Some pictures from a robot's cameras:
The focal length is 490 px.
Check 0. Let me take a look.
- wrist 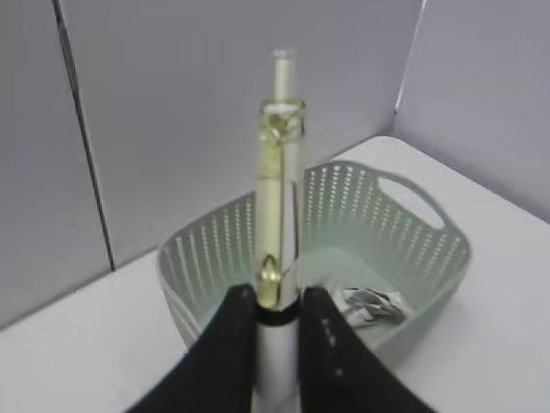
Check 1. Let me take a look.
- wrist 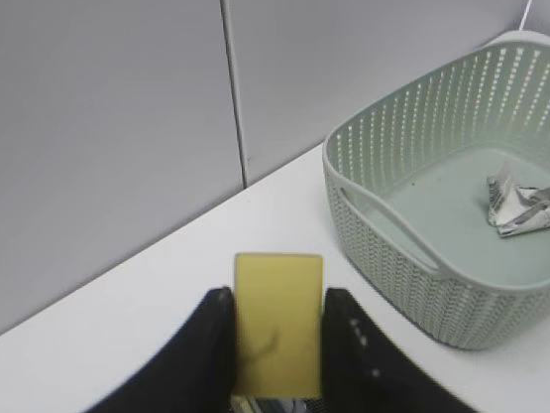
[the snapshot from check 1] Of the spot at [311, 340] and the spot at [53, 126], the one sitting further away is the spot at [53, 126].
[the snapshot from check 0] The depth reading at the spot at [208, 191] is 470 millimetres.
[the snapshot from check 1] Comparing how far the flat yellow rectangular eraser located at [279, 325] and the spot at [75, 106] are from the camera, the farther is the spot at [75, 106].
